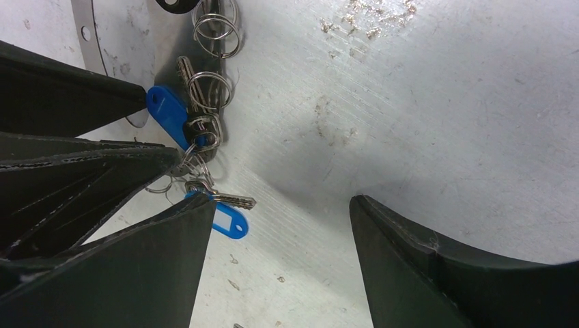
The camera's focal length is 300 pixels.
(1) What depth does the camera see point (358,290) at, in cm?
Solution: 17.1 cm
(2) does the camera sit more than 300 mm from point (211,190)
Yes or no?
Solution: no
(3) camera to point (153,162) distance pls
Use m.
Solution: 0.147 m
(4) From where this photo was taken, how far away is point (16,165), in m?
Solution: 0.104 m
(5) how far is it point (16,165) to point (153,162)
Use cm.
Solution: 5.2 cm
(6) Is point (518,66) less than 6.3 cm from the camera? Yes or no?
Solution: no
